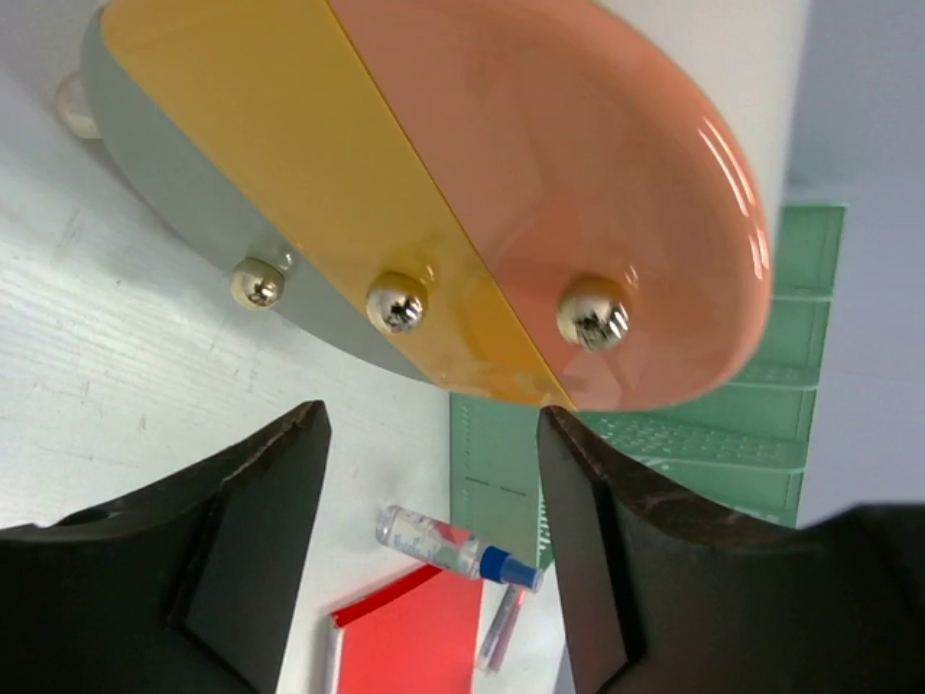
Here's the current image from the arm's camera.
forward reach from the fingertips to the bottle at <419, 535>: 3.1 in
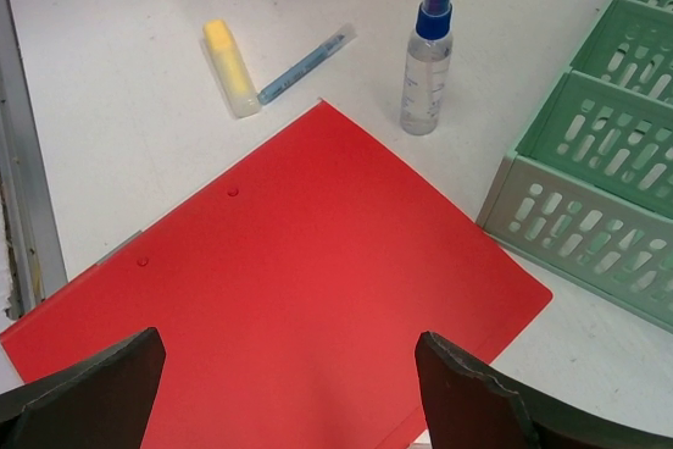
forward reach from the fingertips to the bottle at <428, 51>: 10.1 in
